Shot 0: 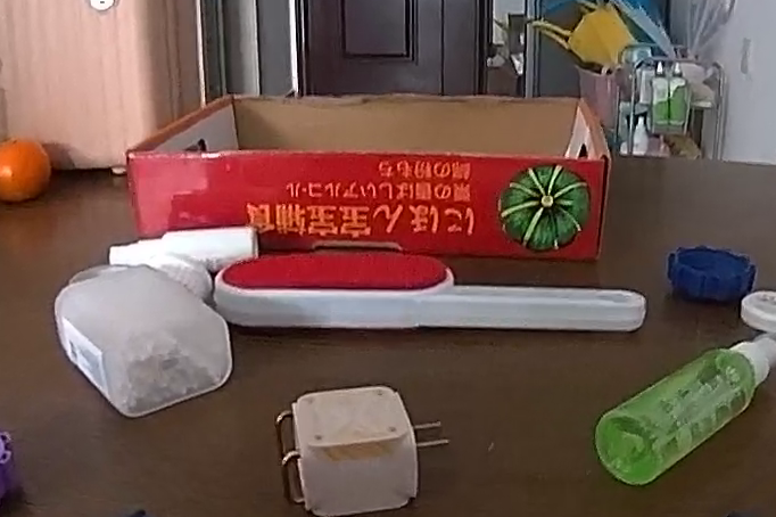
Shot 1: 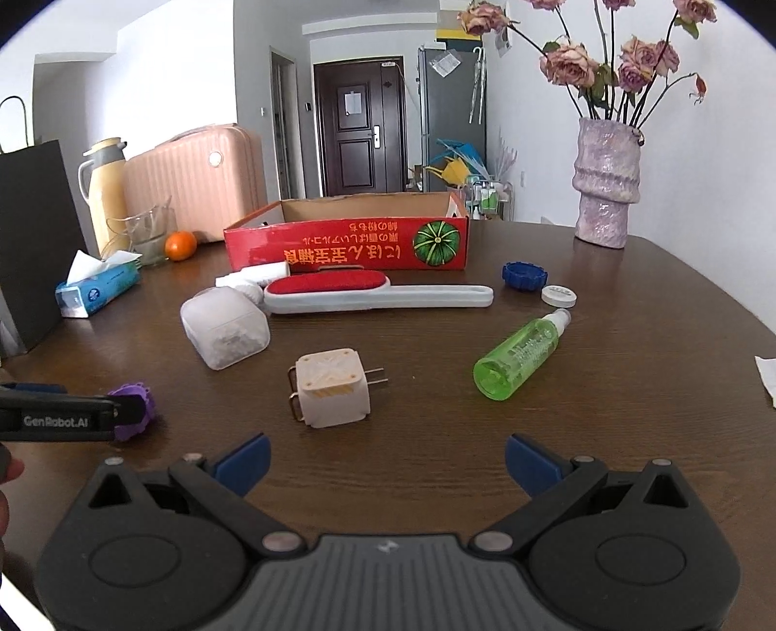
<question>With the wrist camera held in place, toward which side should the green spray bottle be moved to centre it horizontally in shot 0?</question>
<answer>left</answer>
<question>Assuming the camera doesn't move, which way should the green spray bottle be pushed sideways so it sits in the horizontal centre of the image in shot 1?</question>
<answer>left</answer>
